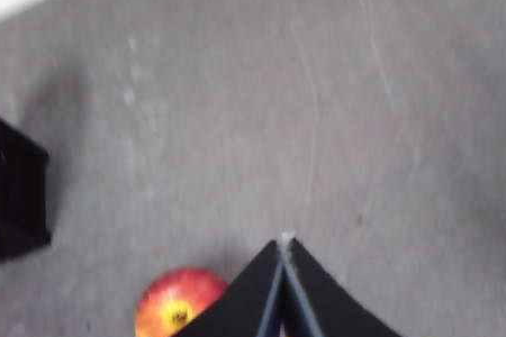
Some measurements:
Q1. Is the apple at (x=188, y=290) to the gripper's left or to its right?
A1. My answer: left.

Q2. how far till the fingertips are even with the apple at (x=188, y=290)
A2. About 0.189 m along the axis.

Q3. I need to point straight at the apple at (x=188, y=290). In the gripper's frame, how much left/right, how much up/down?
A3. It's 0.069 m to the left and 0.150 m down in the gripper's frame.

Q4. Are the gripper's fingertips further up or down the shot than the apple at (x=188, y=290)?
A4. The gripper's fingertips are further up in the shot.

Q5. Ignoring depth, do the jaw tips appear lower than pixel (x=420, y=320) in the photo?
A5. No.

